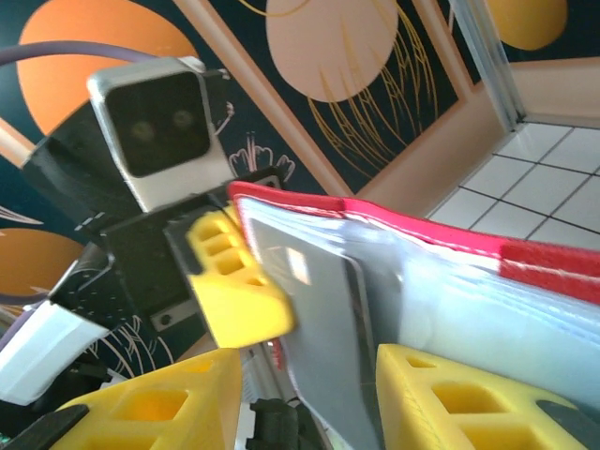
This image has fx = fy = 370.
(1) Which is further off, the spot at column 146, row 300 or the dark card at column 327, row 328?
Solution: spot at column 146, row 300
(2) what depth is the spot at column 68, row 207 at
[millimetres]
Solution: 240
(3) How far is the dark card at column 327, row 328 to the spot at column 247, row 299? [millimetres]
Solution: 33
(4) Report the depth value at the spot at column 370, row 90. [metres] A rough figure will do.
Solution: 0.72
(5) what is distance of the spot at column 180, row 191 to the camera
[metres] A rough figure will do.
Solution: 0.18
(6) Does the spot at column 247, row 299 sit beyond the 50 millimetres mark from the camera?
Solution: Yes.
